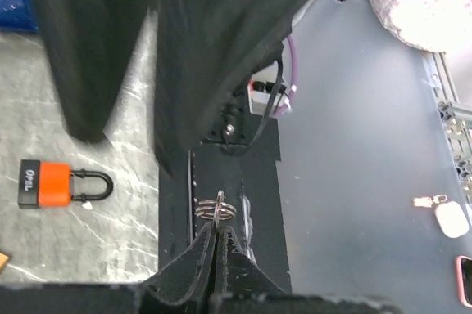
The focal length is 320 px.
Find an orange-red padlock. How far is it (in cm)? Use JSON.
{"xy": [43, 180], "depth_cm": 30.0}
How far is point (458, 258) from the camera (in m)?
0.51
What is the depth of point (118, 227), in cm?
33.5
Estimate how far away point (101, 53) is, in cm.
8.7
